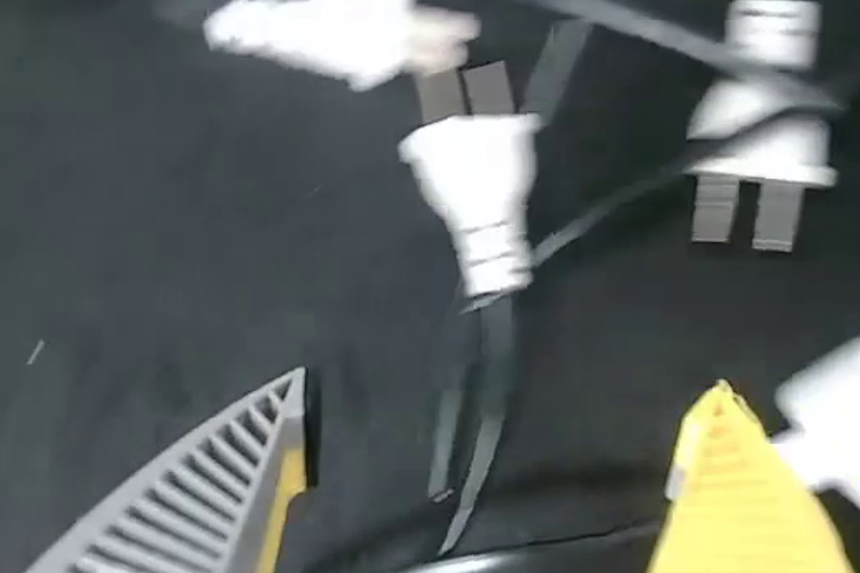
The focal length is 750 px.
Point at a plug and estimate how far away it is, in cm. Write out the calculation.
Location: (476, 178)
Opposite edges: (468, 116), (468, 295)
Apparent size = 295 - 116 = 179 px
Actual size ≈ 4.4 cm
Distance from the camera = focal length * actual size / apparent size = 750 * 4.4 / 179 = 18.4 cm
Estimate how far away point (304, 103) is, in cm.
19.2
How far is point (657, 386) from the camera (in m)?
0.180
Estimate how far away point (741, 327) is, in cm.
17.4
